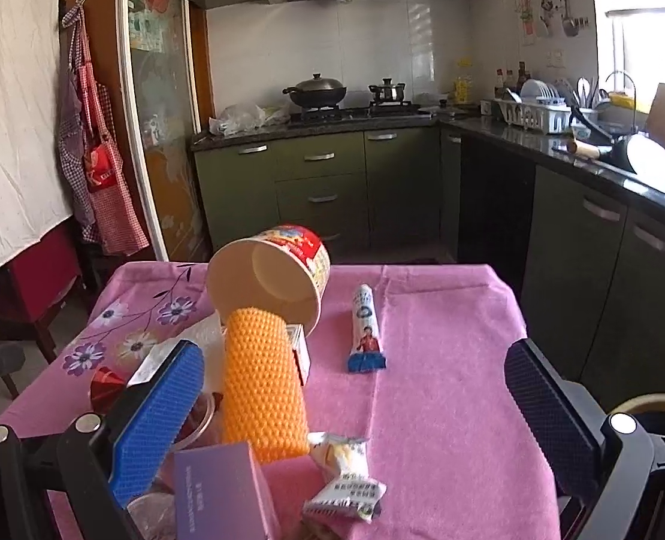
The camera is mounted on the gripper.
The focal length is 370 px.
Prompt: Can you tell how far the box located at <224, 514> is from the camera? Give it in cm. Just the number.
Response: 16.7

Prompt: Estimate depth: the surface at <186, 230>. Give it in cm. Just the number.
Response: 167.2

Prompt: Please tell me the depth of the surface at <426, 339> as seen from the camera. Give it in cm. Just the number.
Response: 40.1

